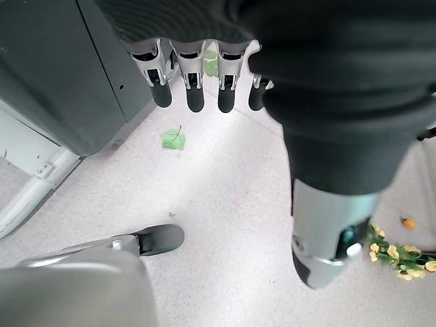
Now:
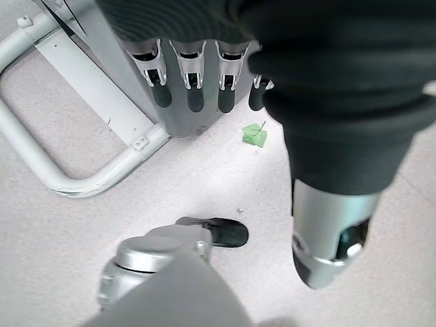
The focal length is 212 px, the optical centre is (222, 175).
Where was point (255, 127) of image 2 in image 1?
[173, 132]
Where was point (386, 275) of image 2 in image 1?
hidden
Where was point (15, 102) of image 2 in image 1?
out of view
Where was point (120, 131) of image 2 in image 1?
[20, 162]
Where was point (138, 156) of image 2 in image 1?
[44, 184]
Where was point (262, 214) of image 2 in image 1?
[195, 212]
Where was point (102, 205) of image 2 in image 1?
[13, 247]
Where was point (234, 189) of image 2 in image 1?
[162, 195]
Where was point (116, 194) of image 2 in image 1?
[29, 231]
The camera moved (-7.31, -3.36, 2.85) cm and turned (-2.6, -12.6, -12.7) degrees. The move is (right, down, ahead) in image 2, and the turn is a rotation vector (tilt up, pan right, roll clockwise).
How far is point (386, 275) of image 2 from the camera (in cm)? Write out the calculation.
Same point in image 1: hidden, so can't triangulate
Estimated depth ≈ 55.6 cm
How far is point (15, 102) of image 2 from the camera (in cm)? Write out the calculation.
Same point in image 1: out of view, so can't triangulate
Estimated depth ≈ 62.4 cm
